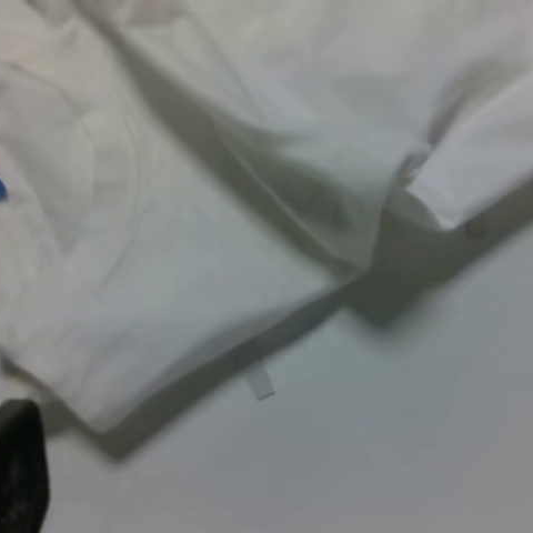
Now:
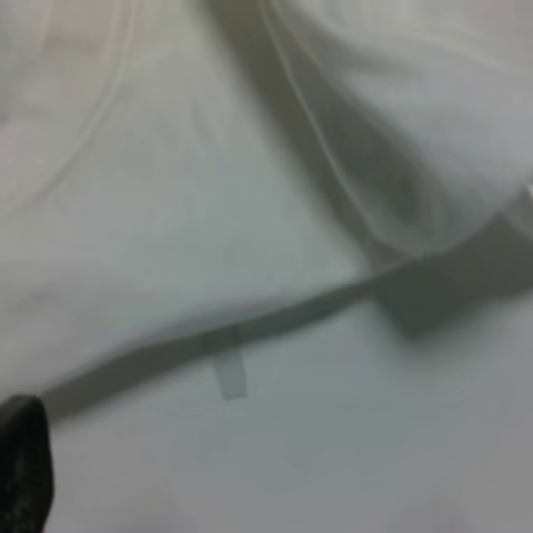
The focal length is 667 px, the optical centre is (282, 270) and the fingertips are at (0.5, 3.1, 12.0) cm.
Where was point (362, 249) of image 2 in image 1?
[325, 267]
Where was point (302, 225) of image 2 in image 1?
[281, 261]
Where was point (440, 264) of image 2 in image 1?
[386, 271]
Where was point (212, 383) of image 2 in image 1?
[247, 392]
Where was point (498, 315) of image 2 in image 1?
[436, 299]
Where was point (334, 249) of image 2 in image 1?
[308, 272]
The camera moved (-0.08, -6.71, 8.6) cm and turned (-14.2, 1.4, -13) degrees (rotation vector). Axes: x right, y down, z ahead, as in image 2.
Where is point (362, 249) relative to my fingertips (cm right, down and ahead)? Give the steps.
Same point in image 1: (325, 267)
Lens distortion: small
Corrected for the turn = (325, 267) rotated by (14.2, -1.4, 13) degrees = (328, 108)
Disparity in y = 108 − 249 = -141 px
Pixels from centre = 108 − 270 = -162 px
Depth = (focal length × move down − pixels from centre × move ahead) / disparity = (667 × (-6.71) − (-162) × 8.6) / (-141) = (-4475.57 − (-1393.2)) / (-141) = -3082.37 / (-141) = 21.9 cm
Right of the camera = (x − centre x) × depth / focal length = (362 − 282) × 21.9 / 667 = 2.6 cm
Down from the camera = (y − centre y) × depth / focal length = (249 − 270) × 21.9 / 667 = -0.7 cm
From the fingertips = (right, down, depth) − fingertips = (2.6, -0.7, 21.9) − (0.5, 3.1, 12.0) = (2.1, -3.8, 9.9) cm
Between the fingers? no
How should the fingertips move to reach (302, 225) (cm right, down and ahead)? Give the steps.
Same point in image 1: (281, 261)
Lens distortion: small
Corrected for the turn = (281, 261) rotated by (14.2, -1.4, 13) degrees = (286, 91)
Disparity in y = 91 − 225 = -134 px
Pixels from centre = 91 − 270 = -179 px
Depth = (focal length × move down − pixels from centre × move ahead) / disparity = (667 × (-6.71) − (-179) × 8.6) / (-134) = (-4475.57 − (-1539.4)) / (-134) = -2936.17 / (-134) = 21.9 cm
Right of the camera = (x − centre x) × depth / focal length = (302 − 282) × 21.9 / 667 = 0.7 cm
Down from the camera = (y − centre y) × depth / focal length = (225 − 270) × 21.9 / 667 = -1.5 cm
From the fingertips = (right, down, depth) − fingertips = (0.7, -1.5, 21.9) − (0.5, 3.1, 12.0) = (0.2, -4.6, 9.9) cm
Between the fingers? no
